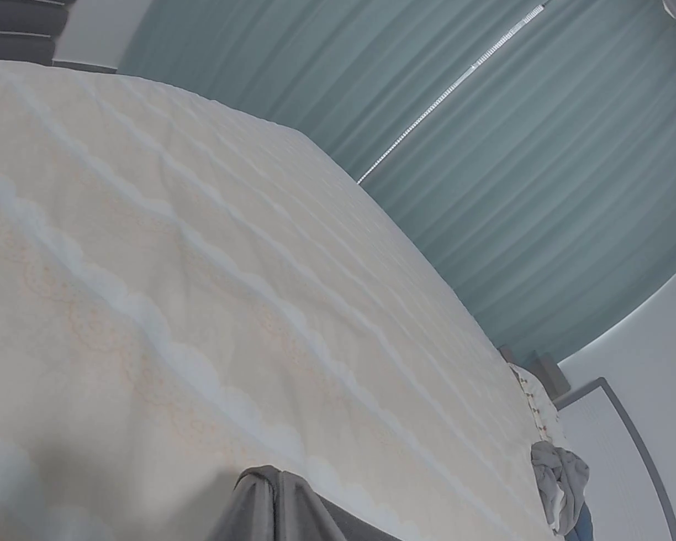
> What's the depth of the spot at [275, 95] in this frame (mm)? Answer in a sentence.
I'd estimate 1383 mm.
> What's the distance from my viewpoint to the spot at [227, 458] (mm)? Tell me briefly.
Approximately 89 mm.
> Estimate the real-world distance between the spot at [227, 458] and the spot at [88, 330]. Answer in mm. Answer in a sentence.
I'd say 75 mm.
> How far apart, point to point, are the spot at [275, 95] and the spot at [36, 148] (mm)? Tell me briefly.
1520 mm or so.
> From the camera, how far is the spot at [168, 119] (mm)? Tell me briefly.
Roughly 279 mm from the viewpoint.
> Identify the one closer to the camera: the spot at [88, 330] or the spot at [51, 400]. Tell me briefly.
the spot at [51, 400]
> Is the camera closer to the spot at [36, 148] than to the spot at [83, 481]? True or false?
False
